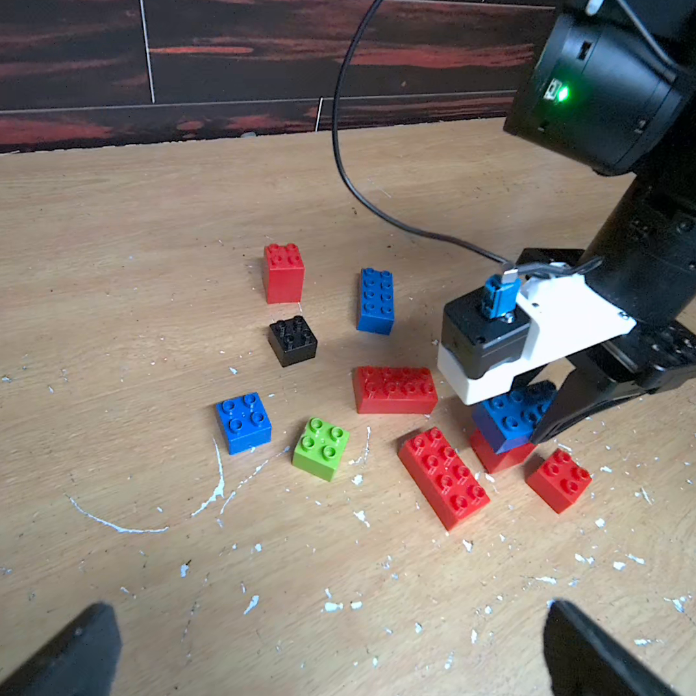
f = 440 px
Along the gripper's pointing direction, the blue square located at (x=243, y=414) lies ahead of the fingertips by 20 centimeters.
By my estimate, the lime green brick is 31 centimeters from the camera.
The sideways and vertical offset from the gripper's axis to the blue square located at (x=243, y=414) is 5 centimeters to the left and 8 centimeters down.
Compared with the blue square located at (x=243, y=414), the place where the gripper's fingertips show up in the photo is lower.
